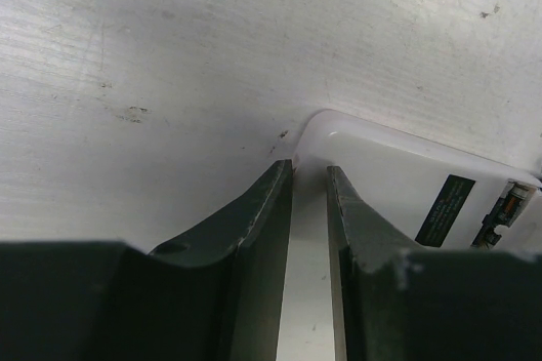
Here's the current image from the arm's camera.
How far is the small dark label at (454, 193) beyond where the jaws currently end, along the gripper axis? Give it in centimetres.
1.0 centimetres
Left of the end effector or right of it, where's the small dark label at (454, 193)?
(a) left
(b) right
(b) right
